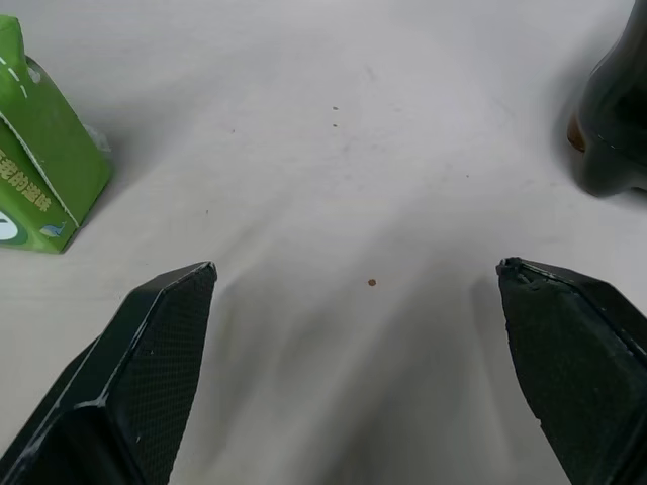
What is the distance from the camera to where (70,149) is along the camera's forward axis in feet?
0.395

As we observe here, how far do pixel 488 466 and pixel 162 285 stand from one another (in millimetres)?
83

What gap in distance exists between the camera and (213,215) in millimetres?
133

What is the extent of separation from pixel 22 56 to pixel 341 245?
100 mm

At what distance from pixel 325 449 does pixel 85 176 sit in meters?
0.110

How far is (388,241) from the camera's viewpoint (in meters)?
0.124

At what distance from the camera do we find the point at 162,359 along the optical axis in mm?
68

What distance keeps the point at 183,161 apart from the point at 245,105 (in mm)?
35

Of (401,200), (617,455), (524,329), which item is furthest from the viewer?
(401,200)

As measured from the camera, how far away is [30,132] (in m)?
0.105

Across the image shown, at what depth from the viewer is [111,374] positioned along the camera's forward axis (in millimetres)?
57

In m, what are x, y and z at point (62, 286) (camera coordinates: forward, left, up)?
(0.124, 0.080, -0.014)

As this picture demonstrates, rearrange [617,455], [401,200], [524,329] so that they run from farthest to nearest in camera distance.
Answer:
[401,200] > [524,329] > [617,455]

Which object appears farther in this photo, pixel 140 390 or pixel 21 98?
pixel 21 98

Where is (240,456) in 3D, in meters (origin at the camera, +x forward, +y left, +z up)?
(0.094, 0.019, -0.051)

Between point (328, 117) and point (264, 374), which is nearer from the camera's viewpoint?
point (264, 374)

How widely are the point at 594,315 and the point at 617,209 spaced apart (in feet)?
0.275

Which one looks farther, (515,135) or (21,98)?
(515,135)

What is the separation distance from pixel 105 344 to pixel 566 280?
81mm

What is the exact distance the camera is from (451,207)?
0.130 m

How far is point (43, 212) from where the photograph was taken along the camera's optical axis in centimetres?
11.6

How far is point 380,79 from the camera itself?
166 millimetres

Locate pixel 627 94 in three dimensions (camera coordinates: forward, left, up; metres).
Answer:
(0.111, -0.087, 0.042)
